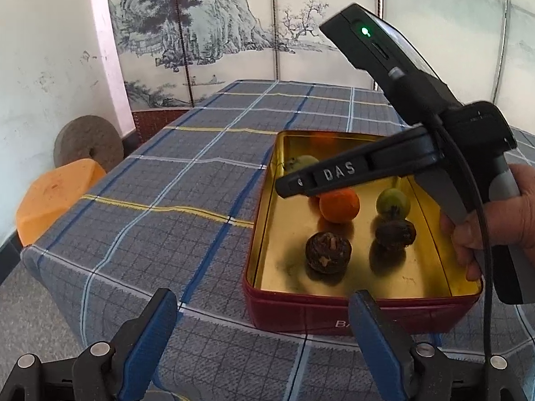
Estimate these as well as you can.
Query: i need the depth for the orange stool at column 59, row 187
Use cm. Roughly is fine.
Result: 68 centimetres
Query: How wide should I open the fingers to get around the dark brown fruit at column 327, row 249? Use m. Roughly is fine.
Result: 0.04 metres
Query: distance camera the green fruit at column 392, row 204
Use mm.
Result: 253 millimetres
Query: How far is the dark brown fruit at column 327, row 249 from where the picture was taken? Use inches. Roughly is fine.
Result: 9 inches
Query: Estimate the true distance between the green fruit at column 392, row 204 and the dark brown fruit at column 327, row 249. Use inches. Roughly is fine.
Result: 4 inches
